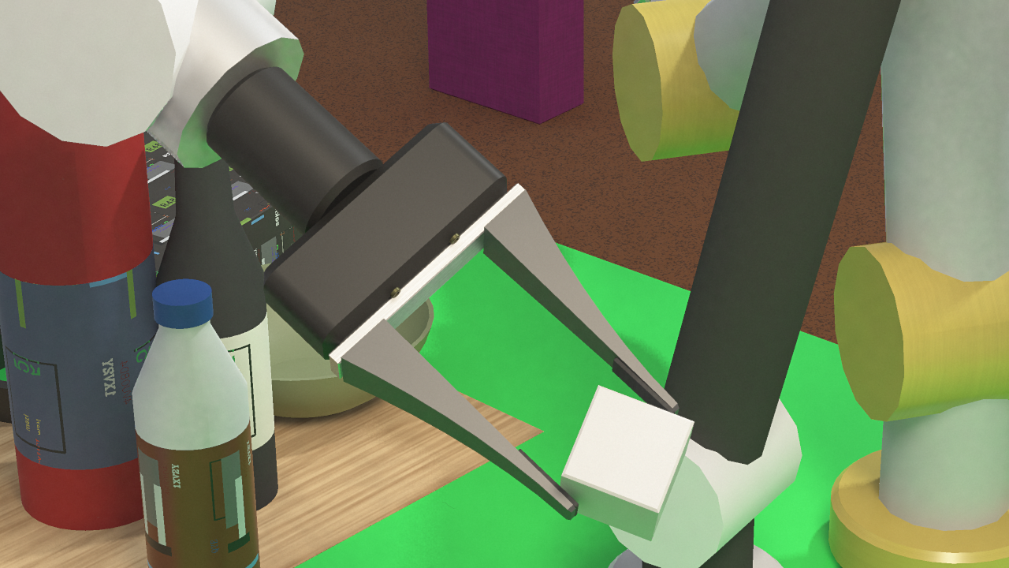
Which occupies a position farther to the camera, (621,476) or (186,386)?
(186,386)

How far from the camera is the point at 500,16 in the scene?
13.013 ft

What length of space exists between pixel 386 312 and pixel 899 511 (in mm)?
433

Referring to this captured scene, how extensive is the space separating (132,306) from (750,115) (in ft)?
1.313

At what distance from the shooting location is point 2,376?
1.583m

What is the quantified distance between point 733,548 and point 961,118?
24.4 cm

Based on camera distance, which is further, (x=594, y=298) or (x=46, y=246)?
(x=594, y=298)

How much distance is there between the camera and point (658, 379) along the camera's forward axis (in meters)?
1.566

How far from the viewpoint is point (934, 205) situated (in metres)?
1.275

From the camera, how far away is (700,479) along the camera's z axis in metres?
1.224

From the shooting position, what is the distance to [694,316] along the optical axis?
1.208m

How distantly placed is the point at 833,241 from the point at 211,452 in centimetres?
240.8

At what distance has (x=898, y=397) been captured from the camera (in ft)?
4.214

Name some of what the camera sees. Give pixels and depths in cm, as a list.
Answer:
- bottle [194, 439]: 127.6 cm

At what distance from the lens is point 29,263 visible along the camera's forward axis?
1347 millimetres

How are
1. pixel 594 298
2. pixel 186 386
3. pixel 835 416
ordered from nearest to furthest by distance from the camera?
pixel 186 386, pixel 835 416, pixel 594 298

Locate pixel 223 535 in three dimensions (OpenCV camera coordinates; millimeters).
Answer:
(-146, 130, 1306)

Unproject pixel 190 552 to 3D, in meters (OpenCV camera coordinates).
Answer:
(-0.163, 0.140, 1.306)
